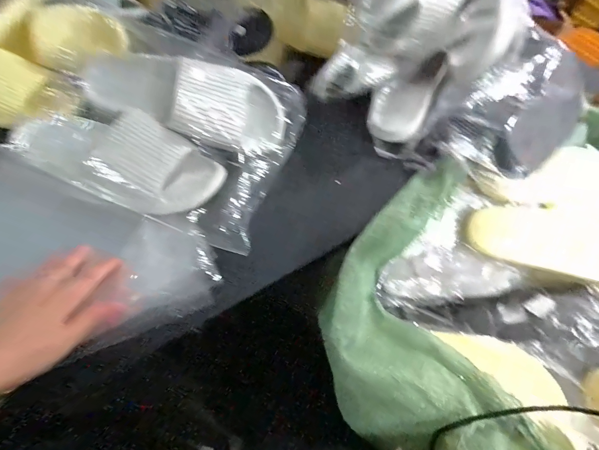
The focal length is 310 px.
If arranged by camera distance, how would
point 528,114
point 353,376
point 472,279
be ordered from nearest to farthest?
point 353,376
point 528,114
point 472,279

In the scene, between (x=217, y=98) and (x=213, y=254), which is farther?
(x=217, y=98)

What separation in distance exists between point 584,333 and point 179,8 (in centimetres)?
80.0

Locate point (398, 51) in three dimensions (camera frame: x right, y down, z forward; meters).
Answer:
(0.151, -0.260, 0.461)

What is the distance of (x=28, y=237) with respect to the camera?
486 mm

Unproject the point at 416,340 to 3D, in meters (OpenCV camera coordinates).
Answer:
(0.153, 0.150, 0.394)

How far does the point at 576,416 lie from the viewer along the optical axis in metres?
0.364

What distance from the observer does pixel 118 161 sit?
0.434 m

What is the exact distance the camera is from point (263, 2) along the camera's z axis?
0.535 meters

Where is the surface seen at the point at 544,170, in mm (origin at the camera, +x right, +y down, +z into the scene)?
(449, -100, 543)

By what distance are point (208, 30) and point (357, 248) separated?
420 mm

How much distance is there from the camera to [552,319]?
17.63 inches

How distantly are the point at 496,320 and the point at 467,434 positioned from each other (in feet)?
0.802

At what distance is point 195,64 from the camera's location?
439 millimetres

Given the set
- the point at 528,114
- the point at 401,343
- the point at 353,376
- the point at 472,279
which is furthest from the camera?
the point at 472,279

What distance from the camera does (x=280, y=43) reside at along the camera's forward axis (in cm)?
55.5

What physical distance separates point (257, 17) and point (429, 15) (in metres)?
0.279

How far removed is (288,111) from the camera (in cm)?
48.3

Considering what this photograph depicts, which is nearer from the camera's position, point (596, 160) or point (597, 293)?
point (597, 293)

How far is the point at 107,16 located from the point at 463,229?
2.155 feet

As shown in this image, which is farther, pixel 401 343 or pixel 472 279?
pixel 472 279

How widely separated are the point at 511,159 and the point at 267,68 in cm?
40.0

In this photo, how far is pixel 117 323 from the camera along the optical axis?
345 mm
